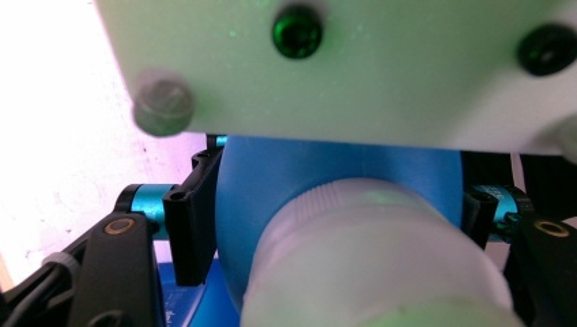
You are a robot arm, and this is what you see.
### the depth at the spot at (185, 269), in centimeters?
9.5 cm

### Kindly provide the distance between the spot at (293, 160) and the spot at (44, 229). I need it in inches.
16.4 in

